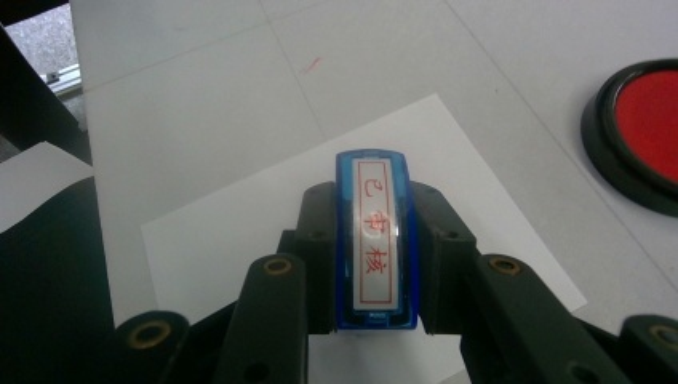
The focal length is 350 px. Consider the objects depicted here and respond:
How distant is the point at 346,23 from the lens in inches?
7.35

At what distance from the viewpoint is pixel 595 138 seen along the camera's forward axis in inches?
5.52

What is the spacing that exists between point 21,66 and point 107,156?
0.767 ft

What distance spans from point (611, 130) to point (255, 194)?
14.8 centimetres

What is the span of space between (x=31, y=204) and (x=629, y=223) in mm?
304

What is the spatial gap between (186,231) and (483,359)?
0.412 feet

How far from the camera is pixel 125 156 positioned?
16.7 cm

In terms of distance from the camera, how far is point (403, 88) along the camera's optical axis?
0.550 ft

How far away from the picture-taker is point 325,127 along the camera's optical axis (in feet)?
0.535

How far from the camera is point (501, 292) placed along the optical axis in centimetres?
6.3

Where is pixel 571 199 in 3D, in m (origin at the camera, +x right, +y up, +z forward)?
(0.095, -0.003, 0.140)

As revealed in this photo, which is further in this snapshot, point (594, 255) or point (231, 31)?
point (231, 31)

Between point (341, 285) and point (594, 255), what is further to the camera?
point (594, 255)

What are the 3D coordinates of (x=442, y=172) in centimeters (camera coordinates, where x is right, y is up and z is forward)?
(4.5, 0.9, 14.9)

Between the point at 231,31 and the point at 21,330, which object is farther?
the point at 231,31

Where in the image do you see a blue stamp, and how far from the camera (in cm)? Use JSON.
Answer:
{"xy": [376, 240], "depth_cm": 8.8}

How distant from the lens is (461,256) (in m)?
0.075

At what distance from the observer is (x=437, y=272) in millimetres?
76
